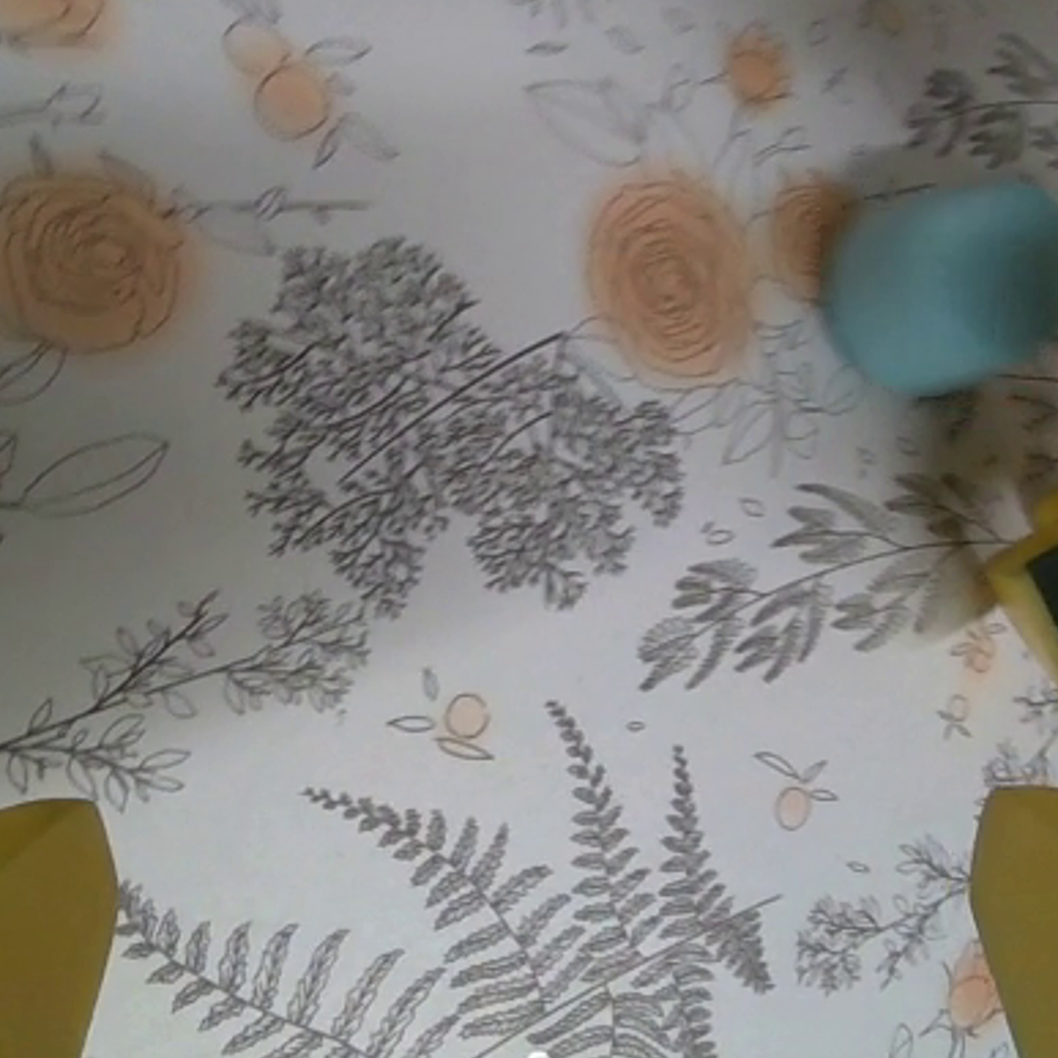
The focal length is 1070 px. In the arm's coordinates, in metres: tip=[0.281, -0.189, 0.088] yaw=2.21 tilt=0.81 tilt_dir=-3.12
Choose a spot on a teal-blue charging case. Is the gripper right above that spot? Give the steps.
Teal-blue charging case: at (952, 280)
Spot straight below the gripper: (281, 769)
Offset right in the picture ~ 0.120 m
Offset up in the picture ~ 0.085 m
Picture right, in the arm's axes = (cos(yaw), sin(yaw)) = (cos(2.21), sin(2.21)) = (-0.597, 0.803)
Picture up, in the arm's axes = (-sin(yaw), cos(yaw)) = (-0.803, -0.597)
Move = offset right * picture right + offset up * picture up = 0.120 * (-0.597, 0.803) + 0.085 * (-0.803, -0.597) = (-0.140, 0.046) m
Goal = tip + move = (0.281, -0.189) + (-0.140, 0.046) = (0.141, -0.143) m
Distance to move = sqrt((-0.140)**2 + 0.046**2) = 0.147 m
Lined up (within 0.02 m)? 0.147 >= 0.02, so no
